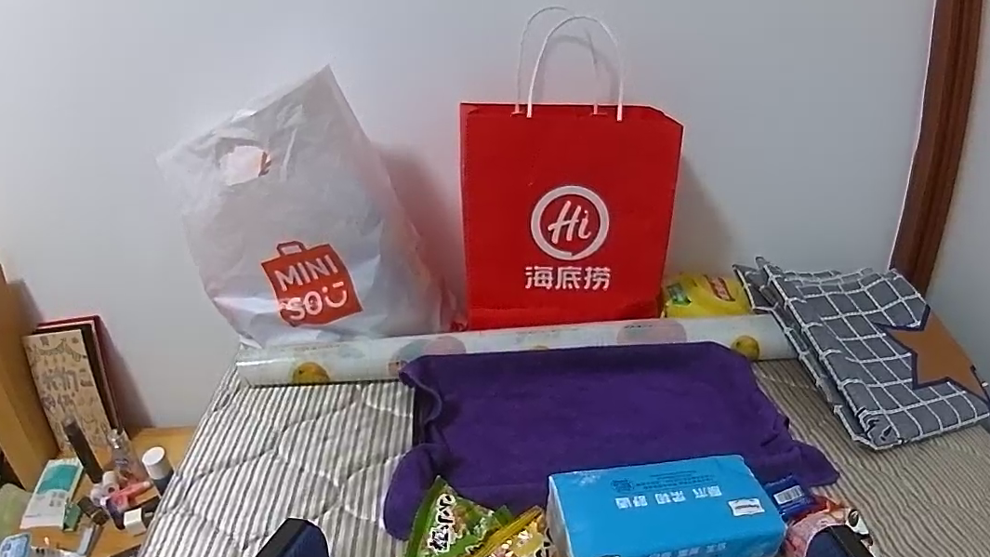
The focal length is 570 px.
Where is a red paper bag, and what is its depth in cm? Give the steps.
Pixel: (568, 190)
Endpoints: (461, 175), (678, 165)
Span in pixels = √((678 - 461)² + (175 - 165)²) = 217 px
Actual span ≈ 22.9 cm
Distance = focal length · actual span / span in pixels = 570 · 22.9 / 217 = 60.2 cm
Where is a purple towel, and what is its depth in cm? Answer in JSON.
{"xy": [501, 420], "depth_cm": 54.4}
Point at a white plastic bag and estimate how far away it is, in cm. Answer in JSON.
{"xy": [305, 248], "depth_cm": 52.1}
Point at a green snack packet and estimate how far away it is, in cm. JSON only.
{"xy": [450, 525], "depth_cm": 37.3}
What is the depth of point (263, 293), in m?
0.55
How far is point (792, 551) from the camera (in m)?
0.40
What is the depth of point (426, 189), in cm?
66.4
